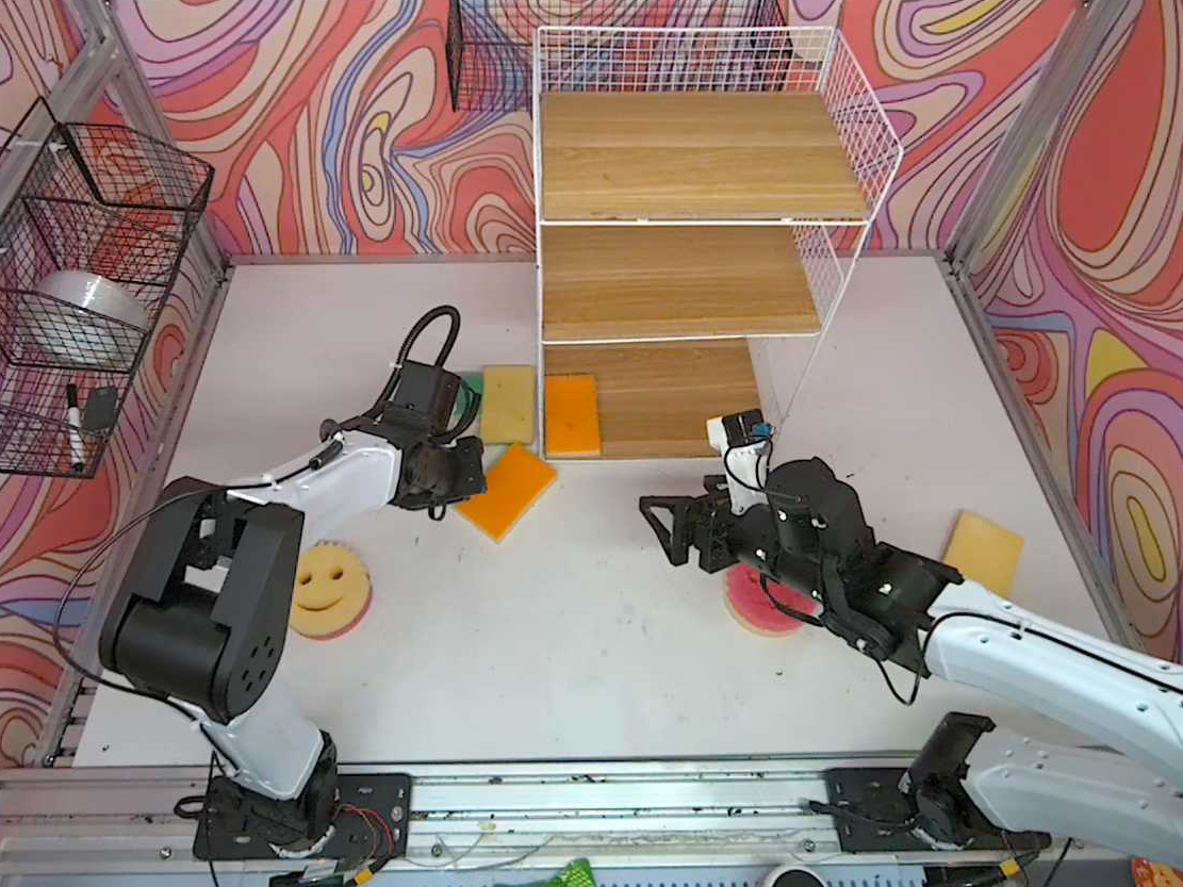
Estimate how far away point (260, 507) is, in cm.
50.5
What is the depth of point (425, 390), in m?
0.77
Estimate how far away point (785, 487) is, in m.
0.64
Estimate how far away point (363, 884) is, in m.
0.71
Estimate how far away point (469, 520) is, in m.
0.94
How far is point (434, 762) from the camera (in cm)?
78.9
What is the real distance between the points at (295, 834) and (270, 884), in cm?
8.7
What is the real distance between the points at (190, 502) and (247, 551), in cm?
5.1
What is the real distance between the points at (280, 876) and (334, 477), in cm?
42.0
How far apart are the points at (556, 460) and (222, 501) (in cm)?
53.9
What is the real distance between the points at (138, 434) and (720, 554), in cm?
78.5
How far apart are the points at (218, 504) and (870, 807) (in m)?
0.66
